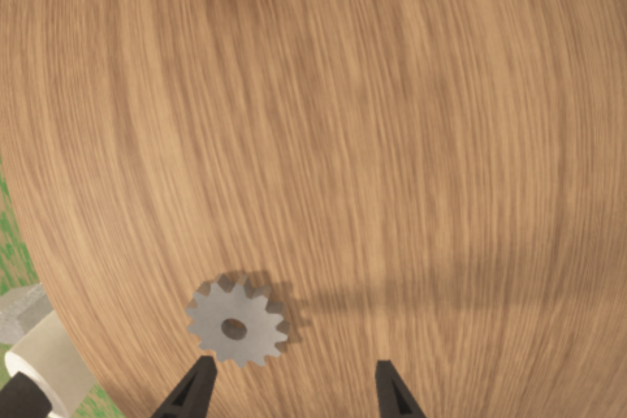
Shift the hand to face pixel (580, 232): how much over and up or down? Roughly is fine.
15 cm to the right and 4 cm up
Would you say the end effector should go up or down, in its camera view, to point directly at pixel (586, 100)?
Up
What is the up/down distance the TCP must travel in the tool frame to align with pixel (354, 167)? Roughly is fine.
7 cm up
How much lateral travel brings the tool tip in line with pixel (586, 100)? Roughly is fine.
14 cm to the right
